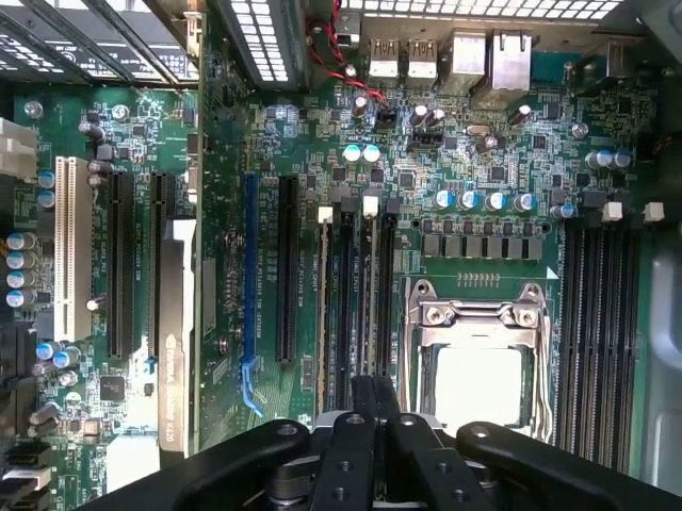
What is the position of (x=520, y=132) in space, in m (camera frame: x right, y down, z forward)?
(0.091, -0.064, 0.209)

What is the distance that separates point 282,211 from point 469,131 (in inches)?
3.94

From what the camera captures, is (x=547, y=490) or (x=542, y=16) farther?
(x=542, y=16)

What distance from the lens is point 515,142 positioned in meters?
0.209

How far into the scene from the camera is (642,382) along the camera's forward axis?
8.43 inches

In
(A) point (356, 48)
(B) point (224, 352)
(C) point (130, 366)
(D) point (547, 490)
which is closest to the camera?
(D) point (547, 490)

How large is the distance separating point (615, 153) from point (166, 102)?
0.730ft

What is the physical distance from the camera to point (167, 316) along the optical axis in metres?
0.139

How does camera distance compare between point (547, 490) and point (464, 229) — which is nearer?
point (547, 490)

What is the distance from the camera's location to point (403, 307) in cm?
20.9

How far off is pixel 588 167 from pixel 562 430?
13.5cm

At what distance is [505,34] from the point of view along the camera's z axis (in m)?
0.177

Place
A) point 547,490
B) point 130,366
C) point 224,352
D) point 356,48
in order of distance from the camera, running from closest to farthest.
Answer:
point 547,490 → point 224,352 → point 356,48 → point 130,366

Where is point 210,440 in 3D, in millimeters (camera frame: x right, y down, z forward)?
(-48, 67, 154)

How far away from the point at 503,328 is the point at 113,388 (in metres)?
0.196

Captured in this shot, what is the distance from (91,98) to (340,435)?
7.90 inches

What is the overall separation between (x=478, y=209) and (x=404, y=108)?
6.2cm

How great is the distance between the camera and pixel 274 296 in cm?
20.9

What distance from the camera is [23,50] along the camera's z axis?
0.169 metres

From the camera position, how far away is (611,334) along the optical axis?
0.696ft

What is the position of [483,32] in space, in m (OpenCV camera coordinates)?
(0.061, -0.098, 0.179)

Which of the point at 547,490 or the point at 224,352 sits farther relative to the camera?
the point at 224,352

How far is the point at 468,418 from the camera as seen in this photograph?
0.207 m
